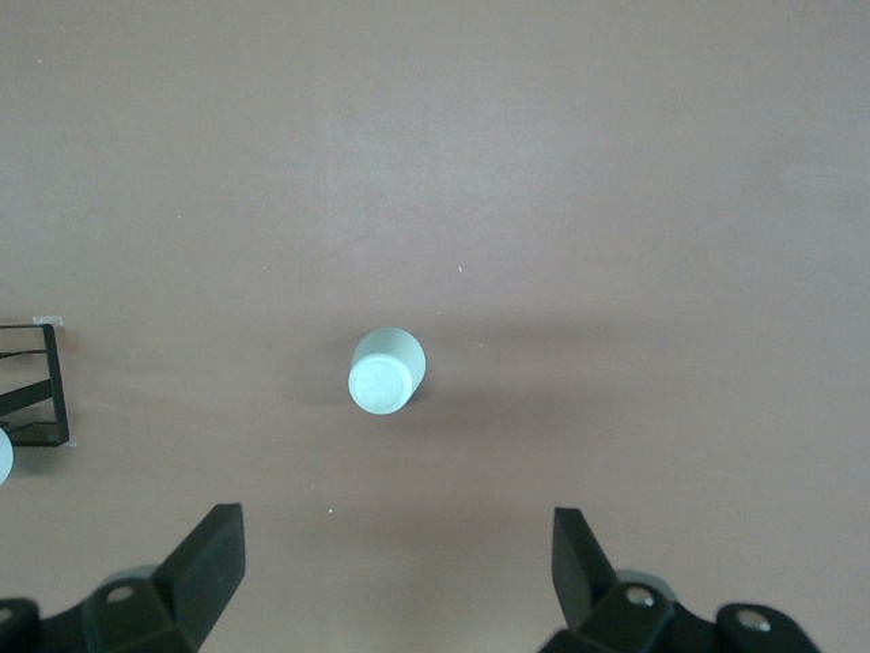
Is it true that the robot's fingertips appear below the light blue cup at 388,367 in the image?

Yes.

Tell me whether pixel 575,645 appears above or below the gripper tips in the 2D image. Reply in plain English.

In the 2D image, pixel 575,645 is below the gripper tips.

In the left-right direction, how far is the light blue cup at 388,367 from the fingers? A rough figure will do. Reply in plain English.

I need to move sideways to line up with the light blue cup at 388,367, and the move is 30 millimetres to the left.

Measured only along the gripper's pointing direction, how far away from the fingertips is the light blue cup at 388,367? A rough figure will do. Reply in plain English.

Along the tool axis, the light blue cup at 388,367 sits beyond the tool tip by 296 millimetres.

